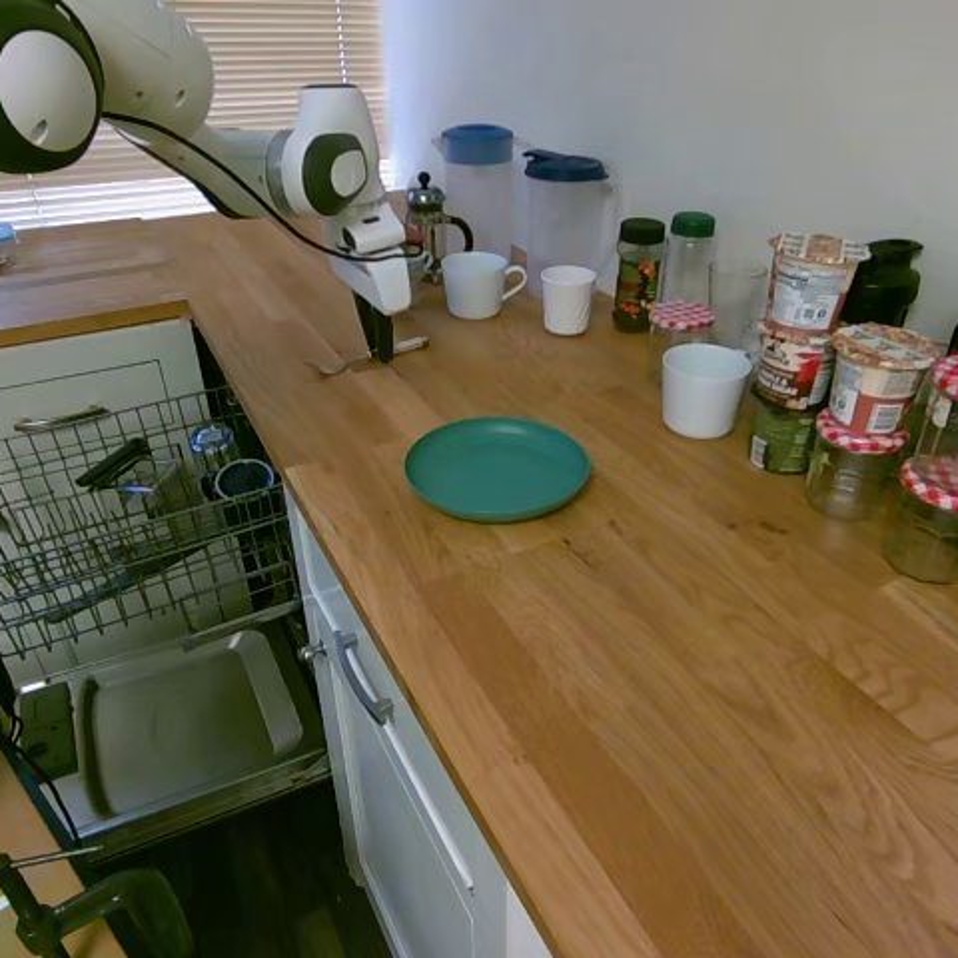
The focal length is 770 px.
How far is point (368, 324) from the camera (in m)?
1.082
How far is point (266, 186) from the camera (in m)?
0.847
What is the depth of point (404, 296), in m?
0.959
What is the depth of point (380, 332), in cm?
104.1
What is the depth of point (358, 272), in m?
0.997
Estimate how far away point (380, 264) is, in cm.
93.2
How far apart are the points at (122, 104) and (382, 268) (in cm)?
36.0
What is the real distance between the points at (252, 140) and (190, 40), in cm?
21.9
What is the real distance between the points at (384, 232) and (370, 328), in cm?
18.6
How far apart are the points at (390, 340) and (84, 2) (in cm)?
55.1
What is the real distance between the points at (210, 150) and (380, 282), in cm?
22.8
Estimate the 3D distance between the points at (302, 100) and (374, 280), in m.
0.209
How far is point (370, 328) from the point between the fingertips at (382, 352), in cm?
3.7
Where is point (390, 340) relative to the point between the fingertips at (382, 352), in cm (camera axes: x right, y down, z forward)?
1.6, -1.0, -3.8
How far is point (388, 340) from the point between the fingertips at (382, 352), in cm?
4.3
